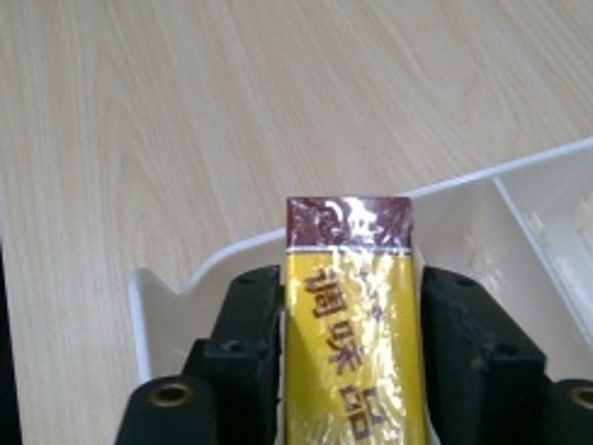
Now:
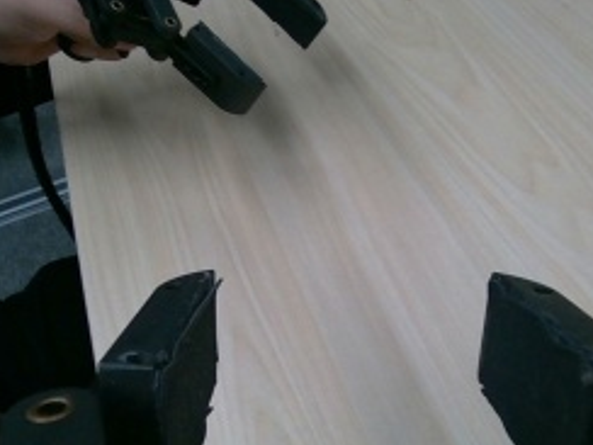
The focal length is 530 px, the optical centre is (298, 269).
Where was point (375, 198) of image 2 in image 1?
out of view
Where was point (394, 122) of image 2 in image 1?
out of view
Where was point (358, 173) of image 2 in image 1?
out of view
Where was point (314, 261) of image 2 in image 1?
[171, 1]
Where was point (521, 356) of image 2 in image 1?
on the gripper
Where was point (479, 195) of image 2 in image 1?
out of view
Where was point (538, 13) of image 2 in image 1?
out of view
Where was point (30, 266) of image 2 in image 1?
out of view
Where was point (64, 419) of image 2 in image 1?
on the gripper
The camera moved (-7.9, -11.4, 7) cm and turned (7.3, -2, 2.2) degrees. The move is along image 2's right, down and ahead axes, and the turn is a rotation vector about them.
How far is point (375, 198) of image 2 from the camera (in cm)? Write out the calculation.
In image 1: out of view, so can't triangulate
Estimated depth ~ 28.5 cm
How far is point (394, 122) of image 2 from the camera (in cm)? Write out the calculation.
In image 1: out of view, so can't triangulate
Estimated depth ~ 31.4 cm
